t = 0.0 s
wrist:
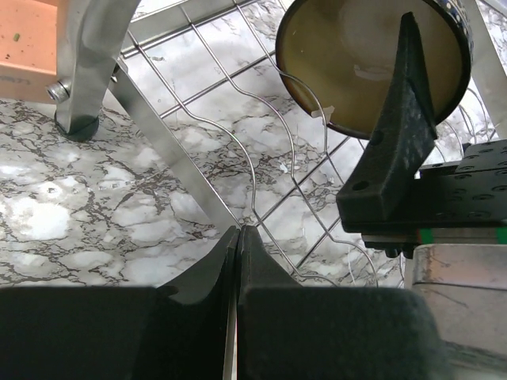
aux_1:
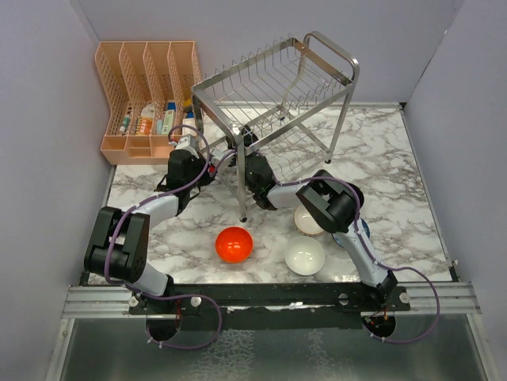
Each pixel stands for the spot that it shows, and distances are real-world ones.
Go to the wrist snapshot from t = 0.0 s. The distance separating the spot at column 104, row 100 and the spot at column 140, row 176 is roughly 5.3 centimetres.
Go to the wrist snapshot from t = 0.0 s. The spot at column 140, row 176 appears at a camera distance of 20.3 centimetres.
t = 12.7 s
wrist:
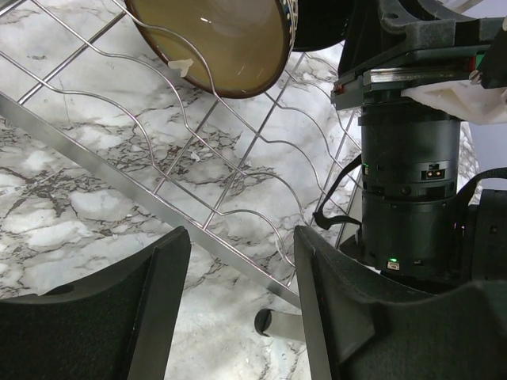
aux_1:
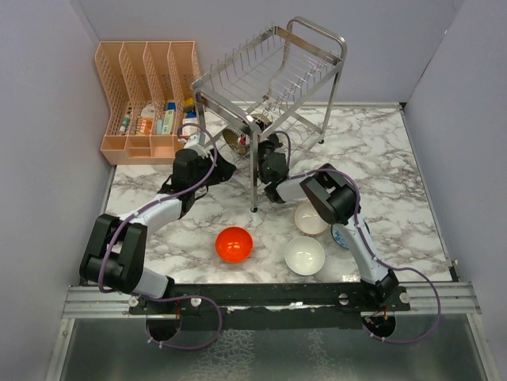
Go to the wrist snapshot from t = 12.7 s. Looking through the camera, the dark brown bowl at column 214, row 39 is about 22.1 centimetres away.
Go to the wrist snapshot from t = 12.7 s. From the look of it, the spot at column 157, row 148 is 24.8 centimetres from the camera.
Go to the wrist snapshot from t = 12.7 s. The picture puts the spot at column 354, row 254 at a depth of 21.9 centimetres.
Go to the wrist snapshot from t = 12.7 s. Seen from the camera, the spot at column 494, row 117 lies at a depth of 11.1 centimetres.
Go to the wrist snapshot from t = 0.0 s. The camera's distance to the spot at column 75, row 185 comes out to 18.4 centimetres.
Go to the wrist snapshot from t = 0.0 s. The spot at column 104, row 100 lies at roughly 19.7 centimetres from the camera.
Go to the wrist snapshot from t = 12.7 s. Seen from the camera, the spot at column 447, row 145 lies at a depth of 17.3 centimetres.
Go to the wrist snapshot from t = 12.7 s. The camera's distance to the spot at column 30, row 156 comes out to 19.8 centimetres.
